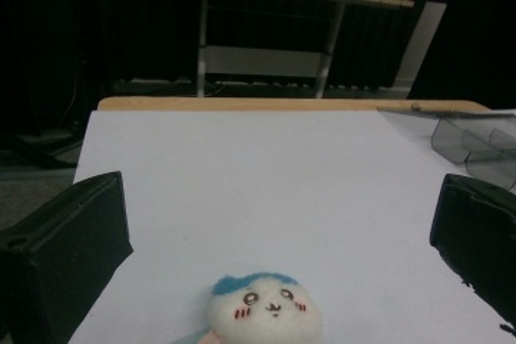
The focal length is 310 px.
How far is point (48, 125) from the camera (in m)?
1.333
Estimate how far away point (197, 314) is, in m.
0.193
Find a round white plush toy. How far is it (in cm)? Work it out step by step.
Position in the image: (263, 308)
Endpoints: (209, 308), (316, 308)
Size in the image = 316 - 209 = 107 px
Actual size ~ 6.1 cm
Distance from the camera = focal length * actual size / size in the image = 310 * 6.1 / 107 = 17.7 cm
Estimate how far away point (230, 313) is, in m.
0.170
